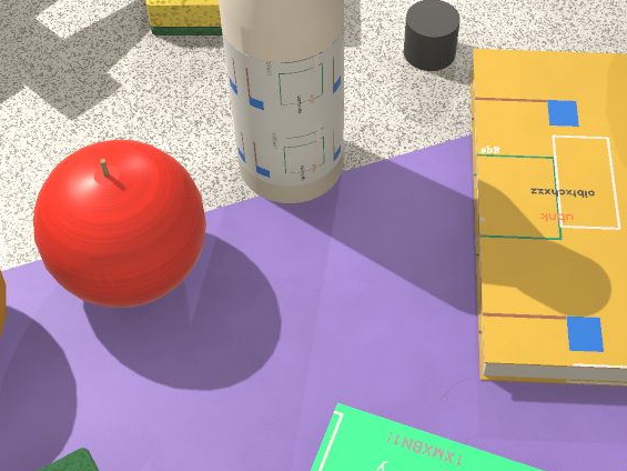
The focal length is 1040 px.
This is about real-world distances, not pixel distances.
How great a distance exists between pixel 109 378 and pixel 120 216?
8.3cm

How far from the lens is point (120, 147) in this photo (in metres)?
0.484

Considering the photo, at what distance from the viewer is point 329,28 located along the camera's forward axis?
0.462 m

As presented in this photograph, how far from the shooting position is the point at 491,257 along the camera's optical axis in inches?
20.00

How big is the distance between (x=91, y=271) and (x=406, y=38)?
239mm

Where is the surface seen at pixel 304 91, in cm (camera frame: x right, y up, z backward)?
(-0.4, 6.7, -48.4)

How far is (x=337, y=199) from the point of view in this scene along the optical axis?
552 mm

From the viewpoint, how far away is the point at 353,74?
604 mm

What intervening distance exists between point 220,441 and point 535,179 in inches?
8.18

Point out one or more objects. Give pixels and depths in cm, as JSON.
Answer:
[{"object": "cylinder", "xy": [431, 34], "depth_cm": 58.4}, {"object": "book", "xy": [615, 226], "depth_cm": 51.7}]

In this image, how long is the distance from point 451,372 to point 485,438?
0.036m

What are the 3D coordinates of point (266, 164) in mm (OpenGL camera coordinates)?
(-23, 36, -529)

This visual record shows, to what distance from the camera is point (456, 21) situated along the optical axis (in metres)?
0.590

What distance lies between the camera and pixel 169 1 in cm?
60.4

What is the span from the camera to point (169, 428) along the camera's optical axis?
479 mm
